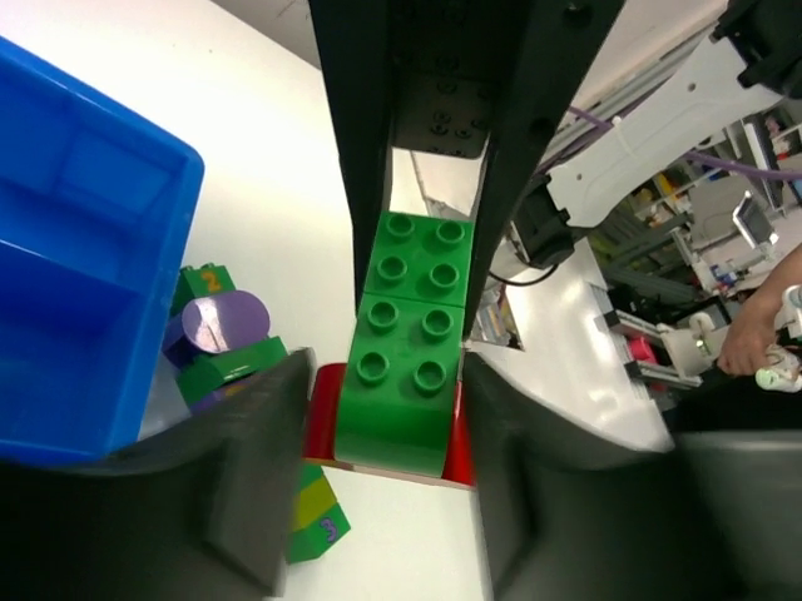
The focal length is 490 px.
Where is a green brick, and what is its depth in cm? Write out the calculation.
Position in the image: (407, 363)
Edges: (387, 469), (412, 300)
Size in the image = sqrt((412 - 387)^2 + (469 - 300)^2) = 171 px
Actual size: about 5.0 cm
Distance = focal length * actual size / size in the image = 490 * 5.0 / 171 = 14.3 cm
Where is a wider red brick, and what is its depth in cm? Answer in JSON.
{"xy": [323, 413], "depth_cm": 15.5}
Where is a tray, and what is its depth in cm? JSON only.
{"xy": [88, 276], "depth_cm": 22.9}
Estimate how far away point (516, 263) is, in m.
0.579
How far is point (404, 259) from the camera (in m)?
0.152
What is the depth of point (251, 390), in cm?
10.9
